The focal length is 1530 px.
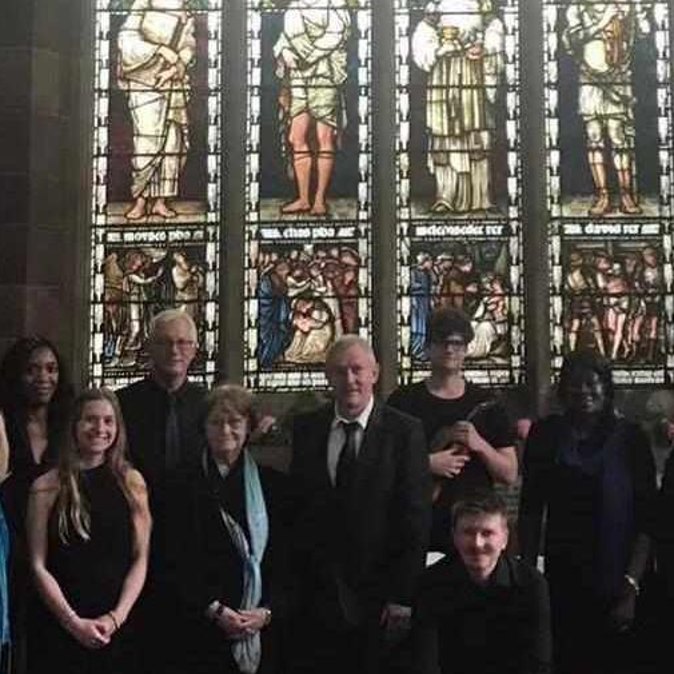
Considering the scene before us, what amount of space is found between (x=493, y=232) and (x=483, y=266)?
0.58 feet

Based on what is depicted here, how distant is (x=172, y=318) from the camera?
5108 millimetres

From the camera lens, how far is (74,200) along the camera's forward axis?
7.45 metres

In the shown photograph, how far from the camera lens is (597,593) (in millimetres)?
4848

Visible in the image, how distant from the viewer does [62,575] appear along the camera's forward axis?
460cm

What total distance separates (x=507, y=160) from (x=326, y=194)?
92 centimetres

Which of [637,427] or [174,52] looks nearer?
[637,427]

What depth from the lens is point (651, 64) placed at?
7.57 m

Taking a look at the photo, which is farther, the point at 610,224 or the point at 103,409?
the point at 610,224

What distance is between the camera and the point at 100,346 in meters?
7.51

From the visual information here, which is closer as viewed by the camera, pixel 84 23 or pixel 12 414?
pixel 12 414

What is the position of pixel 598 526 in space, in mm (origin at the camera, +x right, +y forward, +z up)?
(831, 4856, -601)

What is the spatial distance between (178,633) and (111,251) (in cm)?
320

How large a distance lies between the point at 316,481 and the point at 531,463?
71 cm

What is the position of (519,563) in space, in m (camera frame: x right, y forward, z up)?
(0.56, 4.65, -0.69)

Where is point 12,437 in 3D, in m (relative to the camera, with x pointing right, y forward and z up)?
(-1.06, 5.05, -0.33)

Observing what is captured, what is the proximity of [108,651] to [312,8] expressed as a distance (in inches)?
161

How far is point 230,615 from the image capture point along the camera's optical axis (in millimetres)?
4657

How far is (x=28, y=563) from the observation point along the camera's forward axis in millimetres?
4609

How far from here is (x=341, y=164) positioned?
7589 millimetres

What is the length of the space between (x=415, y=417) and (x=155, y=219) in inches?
110
